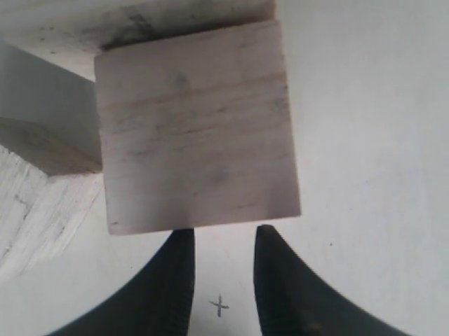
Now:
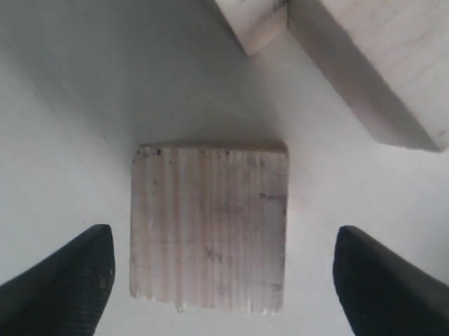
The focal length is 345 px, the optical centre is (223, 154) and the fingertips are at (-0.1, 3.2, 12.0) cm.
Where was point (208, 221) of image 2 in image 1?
out of view
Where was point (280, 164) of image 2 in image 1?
[38, 184]
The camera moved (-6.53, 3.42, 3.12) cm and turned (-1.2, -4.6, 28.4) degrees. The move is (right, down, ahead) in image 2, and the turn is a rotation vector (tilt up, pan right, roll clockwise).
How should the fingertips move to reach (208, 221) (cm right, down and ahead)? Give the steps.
Same point in image 1: out of view, so can't triangulate
Estimated depth ≈ 10.6 cm
Right of the camera = (x − centre x) × depth / focal length = (208 − 223) × 10.6 / 345 = -0.5 cm
Down from the camera = (y − centre y) × depth / focal length = (221 − 154) × 10.6 / 345 = 2.1 cm
Offset = (right, down, depth) − fingertips = (-0.5, 2.1, 10.6) − (-0.1, 3.2, 12.0) = (-0.4, -1.1, -1.4) cm
Is that point where the fingertips would close? maybe
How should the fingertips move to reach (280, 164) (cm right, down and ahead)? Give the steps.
Same point in image 1: (38, 184)
Lens distortion: small
With the camera's turn undone = (38, 184) rotated by (1.2, 4.6, -28.4) degrees = (105, 251)
Disparity in x = 105 − 280 = -175 px
Pixels from centre = 105 − 223 = -118 px
Depth = (focal length × move right − pixels from centre × move ahead) / disparity = (345 × (-6.53) − (-118) × 3.12) / (-175) = (-2252.85 − (-368.16)) / (-175) = -1884.69 / (-175) = 10.8 cm
Right of the camera = (x − centre x) × depth / focal length = (280 − 223) × 10.8 / 345 = 1.8 cm
Down from the camera = (y − centre y) × depth / focal length = (164 − 154) × 10.8 / 345 = 0.3 cm
Offset = (right, down, depth) − fingertips = (1.8, 0.3, 10.8) − (-0.1, 3.2, 12.0) = (1.9, -2.9, -1.2) cm
Is that point where the fingertips would close? no
